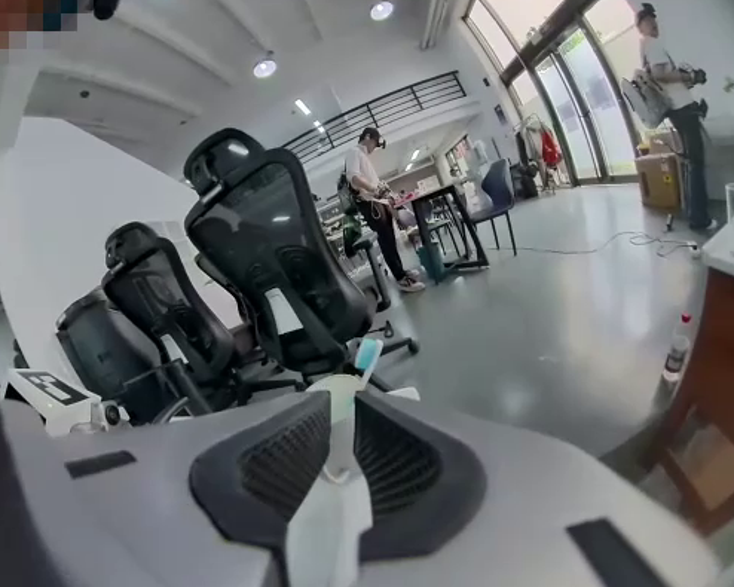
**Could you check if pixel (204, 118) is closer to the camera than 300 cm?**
nope

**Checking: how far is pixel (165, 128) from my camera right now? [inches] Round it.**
143 in

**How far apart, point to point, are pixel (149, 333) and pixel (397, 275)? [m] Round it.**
1.98 m

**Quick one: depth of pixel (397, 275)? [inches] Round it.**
86 in

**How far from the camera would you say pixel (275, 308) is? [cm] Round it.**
70 cm

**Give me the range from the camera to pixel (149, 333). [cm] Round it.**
76 cm

